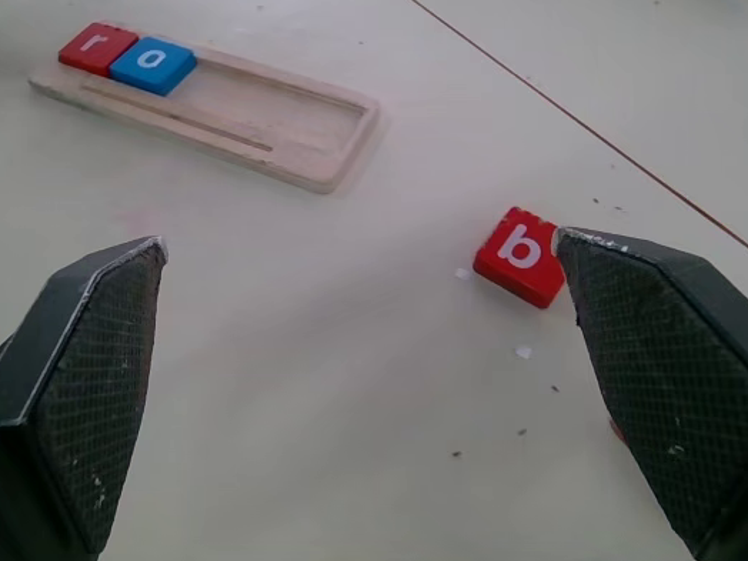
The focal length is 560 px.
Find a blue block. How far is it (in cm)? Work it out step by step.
Location: (153, 66)
Endpoints: (122, 55), (186, 75)
Span in the image = √((186 − 122)² + (75 − 55)²) = 67 px
True span ≈ 3.3 cm
Depth = focal length × true span / span in the image = 560 × 3.3 / 67 = 27.6 cm
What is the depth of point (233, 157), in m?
0.227
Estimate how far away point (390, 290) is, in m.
0.188
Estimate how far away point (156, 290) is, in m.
0.097
